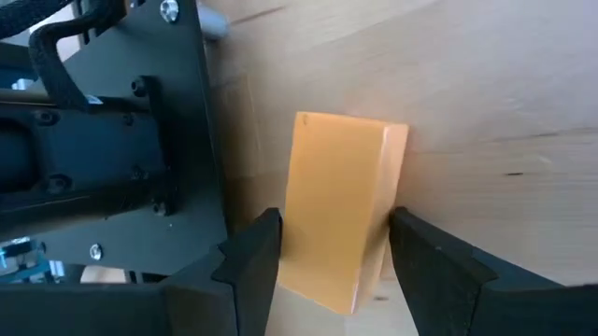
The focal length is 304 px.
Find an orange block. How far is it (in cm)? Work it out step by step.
Pixel: (341, 215)
Edges: (325, 306), (352, 117)
Size in the image = √((352 - 325)² + (306 - 117)²) = 191 px
True size ≈ 6.5 cm
Distance = focal length × true size / size in the image = 304 × 6.5 / 191 = 10.3 cm
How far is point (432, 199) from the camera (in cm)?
11.4
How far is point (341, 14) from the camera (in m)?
0.124
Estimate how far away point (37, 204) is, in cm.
9.5
